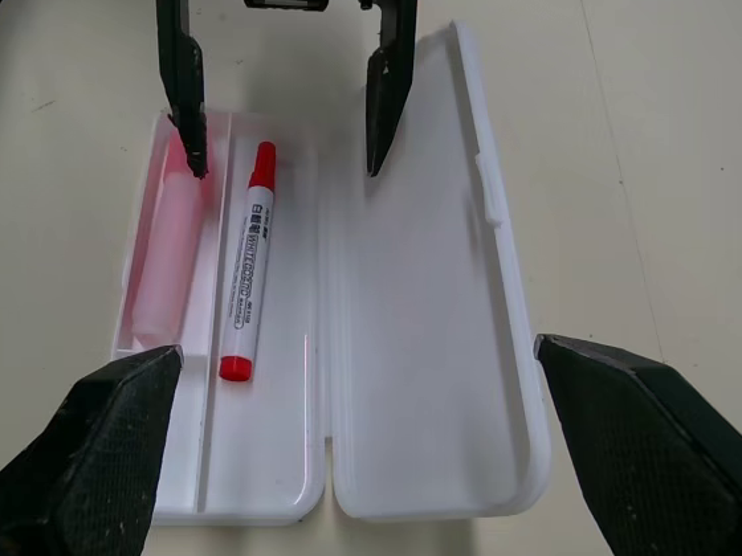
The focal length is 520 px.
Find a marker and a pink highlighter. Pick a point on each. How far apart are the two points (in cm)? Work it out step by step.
Marker: pixel (252, 260), depth ~ 24.7 cm
Pink highlighter: pixel (178, 217), depth ~ 25.7 cm
Offset across the image ~ 4.3 cm
Depth offset = 25.7 - 24.7 = 1.0 cm
Distance = sqrt(offset across the image**2 + depth offset**2) = sqrt(4.3**2 + 1.0**2) = 4.4 cm
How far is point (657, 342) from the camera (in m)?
0.309
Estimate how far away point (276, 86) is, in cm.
31.8
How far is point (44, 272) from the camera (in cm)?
24.2
